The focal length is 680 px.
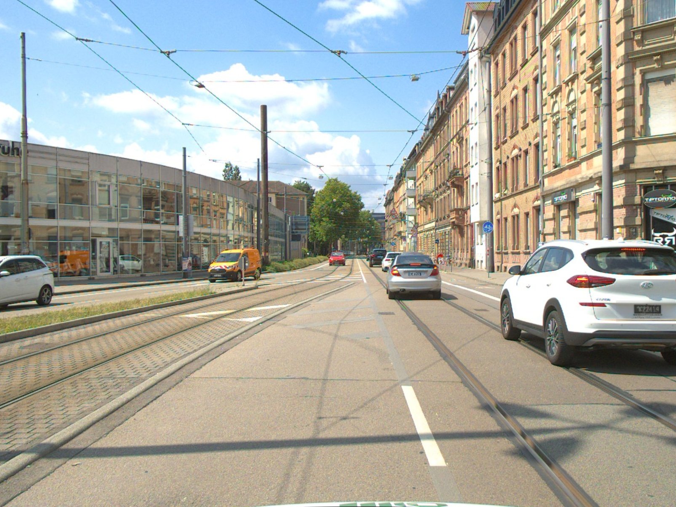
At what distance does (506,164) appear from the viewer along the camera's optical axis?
4279 centimetres

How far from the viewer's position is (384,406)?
6789 millimetres

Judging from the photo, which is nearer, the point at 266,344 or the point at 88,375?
the point at 88,375

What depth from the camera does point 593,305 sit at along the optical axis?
27.2 feet

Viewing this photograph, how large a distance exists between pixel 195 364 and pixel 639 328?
5638mm

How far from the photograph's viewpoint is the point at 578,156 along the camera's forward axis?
28.5 m

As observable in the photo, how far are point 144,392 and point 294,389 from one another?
5.24ft

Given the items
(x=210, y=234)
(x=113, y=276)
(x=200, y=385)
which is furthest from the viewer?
(x=210, y=234)

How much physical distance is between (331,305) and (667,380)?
1154cm

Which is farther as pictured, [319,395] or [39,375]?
[39,375]

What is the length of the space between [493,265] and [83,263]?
91.7ft

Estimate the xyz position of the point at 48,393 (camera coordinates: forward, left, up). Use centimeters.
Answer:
(755, 316, -146)

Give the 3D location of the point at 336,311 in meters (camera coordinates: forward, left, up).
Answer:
(16.96, 0.05, -1.37)

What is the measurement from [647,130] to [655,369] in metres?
16.8

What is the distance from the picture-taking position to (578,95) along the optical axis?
28.6m

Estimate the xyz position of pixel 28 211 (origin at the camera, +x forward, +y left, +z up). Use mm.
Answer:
(35824, 16030, 2051)

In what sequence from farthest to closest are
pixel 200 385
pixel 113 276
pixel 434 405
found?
pixel 113 276 > pixel 200 385 > pixel 434 405

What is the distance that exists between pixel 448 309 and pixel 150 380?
10609mm

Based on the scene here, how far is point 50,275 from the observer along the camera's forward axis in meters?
23.8

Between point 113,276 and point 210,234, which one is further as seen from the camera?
point 210,234

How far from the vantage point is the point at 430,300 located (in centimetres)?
2032

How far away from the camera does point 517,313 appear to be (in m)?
11.3

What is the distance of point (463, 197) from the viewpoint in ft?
197
